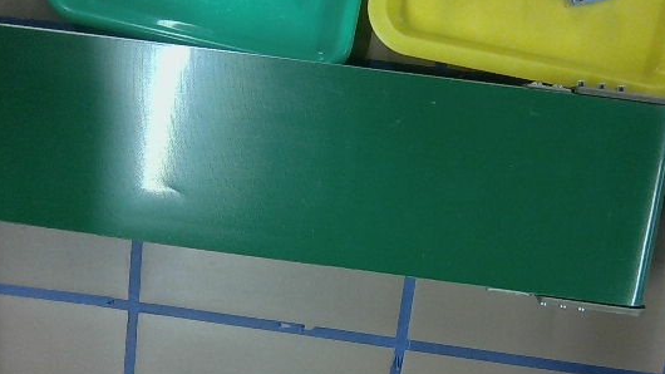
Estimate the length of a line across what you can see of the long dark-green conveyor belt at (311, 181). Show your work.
Physical size ≈ 14.5 cm
Edge pixels: (301, 261), (326, 65)
Size in pixels = √((326 − 301)² + (261 − 65)²) = 198 px
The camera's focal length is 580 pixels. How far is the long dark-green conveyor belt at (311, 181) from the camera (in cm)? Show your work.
Distance = focal length × physical size ÷ size in pixels = 580 × 14.5 ÷ 198 = 42.5 cm
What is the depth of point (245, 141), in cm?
43.1
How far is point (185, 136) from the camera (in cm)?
43.3
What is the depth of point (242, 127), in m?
0.430
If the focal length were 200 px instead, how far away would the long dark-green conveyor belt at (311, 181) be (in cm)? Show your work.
Distance = focal length × physical size ÷ size in pixels = 200 × 14.5 ÷ 198 = 14.6 cm
